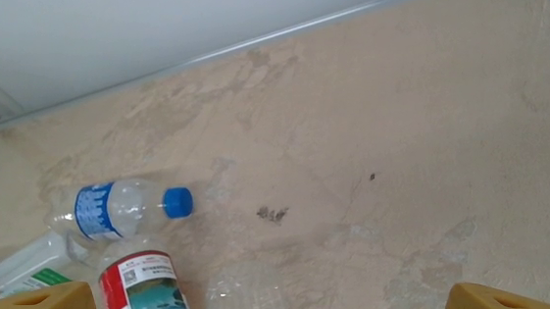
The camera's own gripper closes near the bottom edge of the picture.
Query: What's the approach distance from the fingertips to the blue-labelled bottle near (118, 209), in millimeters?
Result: 247
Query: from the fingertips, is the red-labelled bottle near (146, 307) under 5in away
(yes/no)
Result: no
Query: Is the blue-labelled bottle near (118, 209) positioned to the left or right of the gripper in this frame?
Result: left
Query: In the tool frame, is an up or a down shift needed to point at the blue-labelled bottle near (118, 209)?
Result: down
